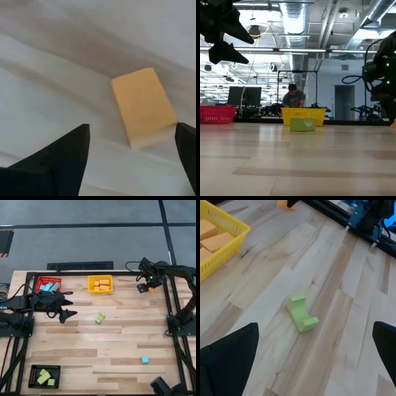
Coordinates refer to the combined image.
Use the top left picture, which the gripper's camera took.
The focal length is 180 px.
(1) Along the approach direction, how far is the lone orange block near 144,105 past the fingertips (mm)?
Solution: 10
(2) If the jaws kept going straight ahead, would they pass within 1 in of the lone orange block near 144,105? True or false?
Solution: true
